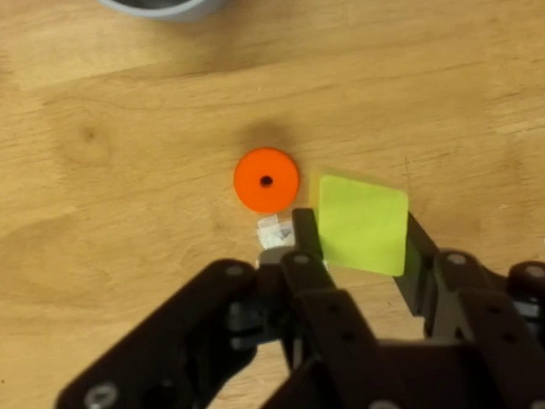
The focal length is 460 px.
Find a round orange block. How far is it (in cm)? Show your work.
Location: (266, 192)
Edge pixels: (233, 181), (300, 181)
Size in pixels = 300 - 233 = 67 px
Actual size ≈ 3.8 cm
Distance = focal length × actual size / size in pixels = 460 × 3.8 / 67 = 26.1 cm
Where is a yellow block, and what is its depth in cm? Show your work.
Location: (363, 225)
Edge pixels: (315, 216), (406, 233)
Size in pixels = √((406 - 315)² + (233 - 216)²) = 93 px
Actual size ≈ 3.0 cm
Distance = focal length × actual size / size in pixels = 460 × 3.0 / 93 = 14.8 cm
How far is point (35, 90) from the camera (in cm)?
26.8
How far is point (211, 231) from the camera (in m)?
0.281
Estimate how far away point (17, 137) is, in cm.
27.4
